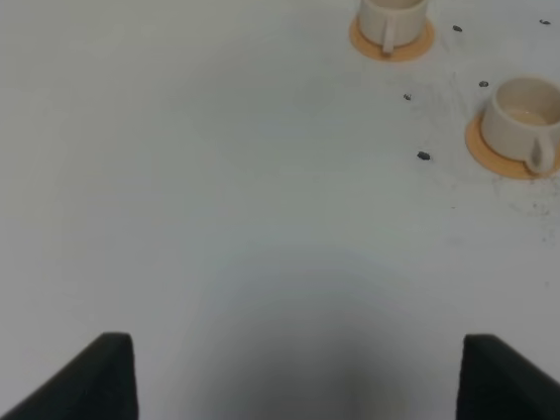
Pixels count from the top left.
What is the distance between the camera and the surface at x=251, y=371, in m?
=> 0.355
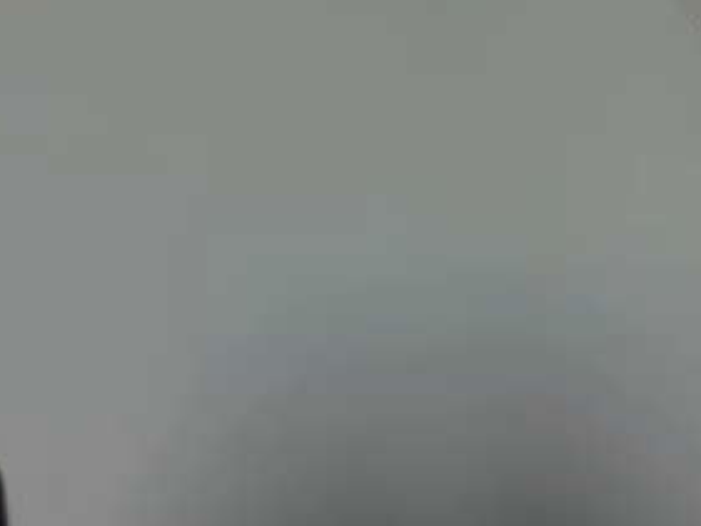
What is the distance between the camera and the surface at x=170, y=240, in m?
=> 0.406
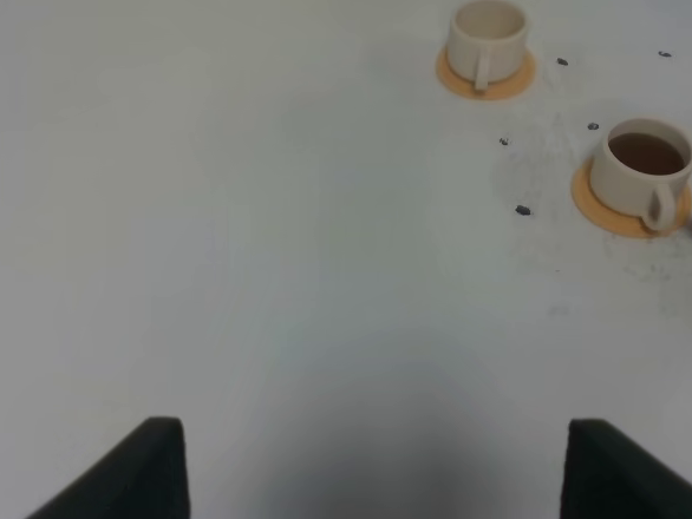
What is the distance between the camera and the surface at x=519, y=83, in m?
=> 0.514
